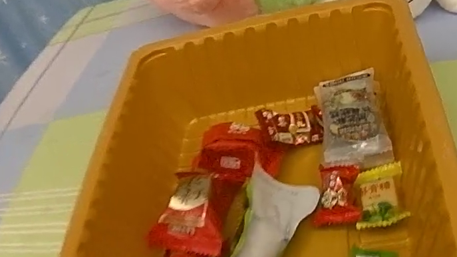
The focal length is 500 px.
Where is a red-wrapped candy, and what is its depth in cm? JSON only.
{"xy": [336, 208], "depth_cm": 29.2}
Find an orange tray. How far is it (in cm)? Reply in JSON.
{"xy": [185, 85], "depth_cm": 38.4}
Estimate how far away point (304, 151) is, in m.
0.347
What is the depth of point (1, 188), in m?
0.426
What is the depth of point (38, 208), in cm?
39.2
